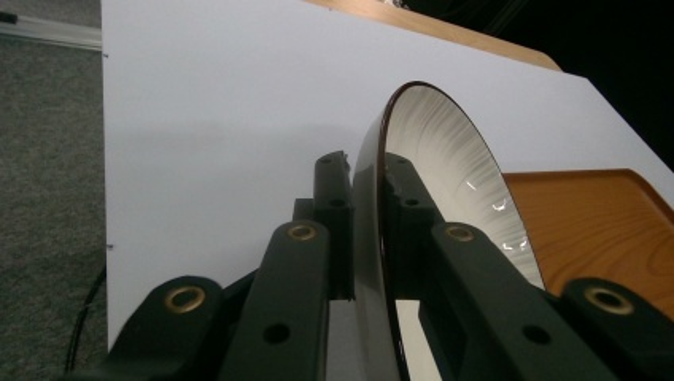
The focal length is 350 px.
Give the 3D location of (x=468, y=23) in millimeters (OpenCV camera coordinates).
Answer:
(654, -839, 1713)

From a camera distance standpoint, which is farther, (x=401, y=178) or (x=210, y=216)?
(x=210, y=216)

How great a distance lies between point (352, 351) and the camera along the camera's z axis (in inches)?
6.40

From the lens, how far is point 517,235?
192 millimetres

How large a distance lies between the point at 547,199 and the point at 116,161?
355 millimetres

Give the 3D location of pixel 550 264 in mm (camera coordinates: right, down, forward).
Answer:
(173, 60, 278)

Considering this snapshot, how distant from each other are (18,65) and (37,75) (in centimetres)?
4.6

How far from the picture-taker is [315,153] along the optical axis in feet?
0.772

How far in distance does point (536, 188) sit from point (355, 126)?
0.200 metres

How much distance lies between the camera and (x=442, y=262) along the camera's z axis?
0.070 m

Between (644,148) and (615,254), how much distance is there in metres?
0.387

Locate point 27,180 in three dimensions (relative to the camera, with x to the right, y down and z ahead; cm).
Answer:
(-66.8, -2.3, 73.9)

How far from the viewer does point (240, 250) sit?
0.571 feet

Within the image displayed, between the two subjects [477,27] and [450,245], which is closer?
[450,245]

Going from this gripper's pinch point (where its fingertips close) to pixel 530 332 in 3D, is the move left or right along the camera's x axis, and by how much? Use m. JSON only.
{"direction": "right", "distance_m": 0.025}

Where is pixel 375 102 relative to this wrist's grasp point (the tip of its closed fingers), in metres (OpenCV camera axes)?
(0.029, -0.073, 0.194)

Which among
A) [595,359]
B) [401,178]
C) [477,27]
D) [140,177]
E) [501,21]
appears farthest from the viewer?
[477,27]

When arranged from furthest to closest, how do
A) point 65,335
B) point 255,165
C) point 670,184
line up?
point 65,335
point 670,184
point 255,165

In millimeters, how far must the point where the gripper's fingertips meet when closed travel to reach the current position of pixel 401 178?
16

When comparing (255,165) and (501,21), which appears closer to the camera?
(255,165)

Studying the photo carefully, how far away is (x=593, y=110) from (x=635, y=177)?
17.8 cm

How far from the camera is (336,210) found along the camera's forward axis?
85 mm

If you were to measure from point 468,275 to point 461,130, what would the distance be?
0.149 meters

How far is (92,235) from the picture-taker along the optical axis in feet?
2.416

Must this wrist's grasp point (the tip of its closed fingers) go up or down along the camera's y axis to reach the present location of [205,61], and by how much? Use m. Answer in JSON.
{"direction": "up", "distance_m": 0.085}

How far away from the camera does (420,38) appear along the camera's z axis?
43.0 cm

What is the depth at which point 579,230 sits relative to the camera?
1.078ft
